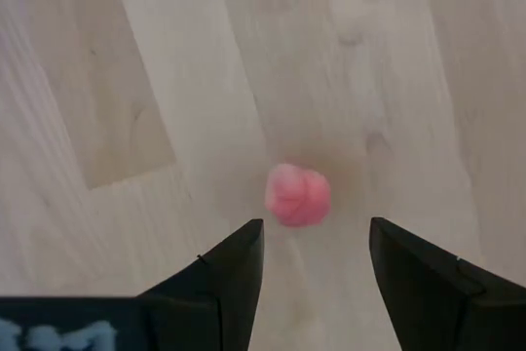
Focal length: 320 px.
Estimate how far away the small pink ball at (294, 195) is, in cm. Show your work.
Real size ≈ 3.0 cm
Edge pixels: (265, 195), (330, 195)
Size in the image = 330 − 265 = 65 px
Depth = focal length × real size ÷ size in the image = 320 × 3.0 ÷ 65 = 14.8 cm
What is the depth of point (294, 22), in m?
0.149
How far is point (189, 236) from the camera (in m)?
0.161
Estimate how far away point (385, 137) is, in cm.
15.6
